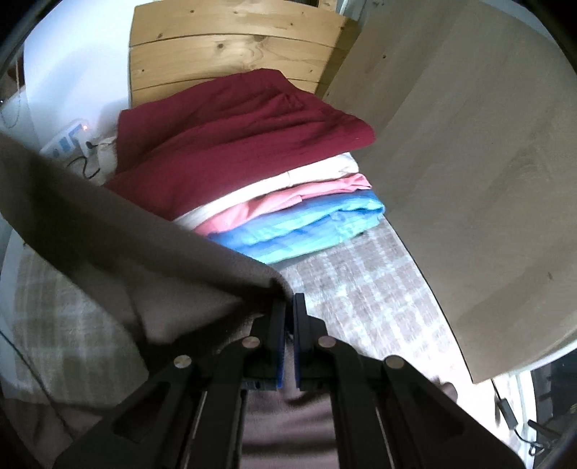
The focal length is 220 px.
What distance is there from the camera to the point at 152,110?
207 mm

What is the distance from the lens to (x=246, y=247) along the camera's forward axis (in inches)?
7.04

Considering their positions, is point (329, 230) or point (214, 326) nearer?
point (214, 326)

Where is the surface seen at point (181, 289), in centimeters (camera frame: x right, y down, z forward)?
(-6.9, 3.0, 12.9)

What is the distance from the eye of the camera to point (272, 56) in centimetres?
27.9

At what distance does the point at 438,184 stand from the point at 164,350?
0.348 meters

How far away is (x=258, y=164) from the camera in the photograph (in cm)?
16.9

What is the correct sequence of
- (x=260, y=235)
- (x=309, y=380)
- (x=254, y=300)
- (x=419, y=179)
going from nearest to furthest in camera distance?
1. (x=309, y=380)
2. (x=254, y=300)
3. (x=260, y=235)
4. (x=419, y=179)

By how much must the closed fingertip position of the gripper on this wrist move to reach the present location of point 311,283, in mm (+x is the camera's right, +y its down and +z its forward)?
(22, 4, 92)

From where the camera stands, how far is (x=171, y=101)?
21.6 cm

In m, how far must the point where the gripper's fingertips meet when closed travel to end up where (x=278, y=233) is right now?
0.074

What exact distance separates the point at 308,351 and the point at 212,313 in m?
0.081

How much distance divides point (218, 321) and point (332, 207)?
13.6 cm

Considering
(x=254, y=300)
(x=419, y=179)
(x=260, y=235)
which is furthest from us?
(x=419, y=179)

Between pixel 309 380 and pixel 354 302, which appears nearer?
pixel 309 380

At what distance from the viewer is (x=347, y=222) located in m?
0.209

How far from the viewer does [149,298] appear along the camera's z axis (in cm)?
13.0

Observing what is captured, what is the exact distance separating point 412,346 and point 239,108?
1.063 ft

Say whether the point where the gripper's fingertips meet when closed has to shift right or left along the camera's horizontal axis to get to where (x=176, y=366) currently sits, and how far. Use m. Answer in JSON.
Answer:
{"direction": "left", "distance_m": 0.041}

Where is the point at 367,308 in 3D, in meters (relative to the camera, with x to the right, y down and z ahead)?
(0.082, 0.068, 0.215)

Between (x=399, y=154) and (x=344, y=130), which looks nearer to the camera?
(x=344, y=130)

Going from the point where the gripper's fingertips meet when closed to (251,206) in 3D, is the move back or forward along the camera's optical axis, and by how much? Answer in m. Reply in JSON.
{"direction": "forward", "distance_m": 0.049}

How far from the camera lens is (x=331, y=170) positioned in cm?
20.5

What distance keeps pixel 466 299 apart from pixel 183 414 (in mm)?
299

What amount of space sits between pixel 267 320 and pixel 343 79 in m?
0.438

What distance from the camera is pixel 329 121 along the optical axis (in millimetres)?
212

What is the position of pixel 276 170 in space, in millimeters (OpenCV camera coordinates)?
(-10, -60, 175)
